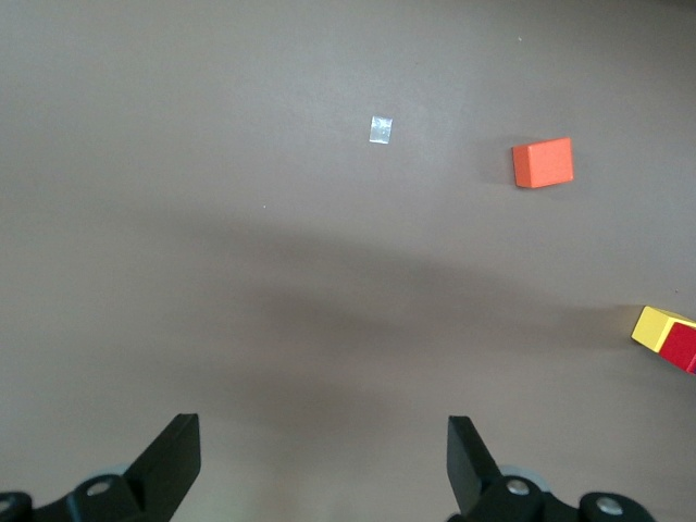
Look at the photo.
[INFO] depth of the spot at pixel (28, 344) (cm): 57.3
[INFO] the spot at pixel (508, 264) camera distance (cm): 55.6
[INFO] camera range to the yellow cube located at (653, 327) (cm): 55.5
[INFO] the spot at pixel (262, 258) or the spot at pixel (639, 494) farther away: spot at pixel (639, 494)
[INFO] measured depth of the spot at pixel (23, 162) (cm): 51.9
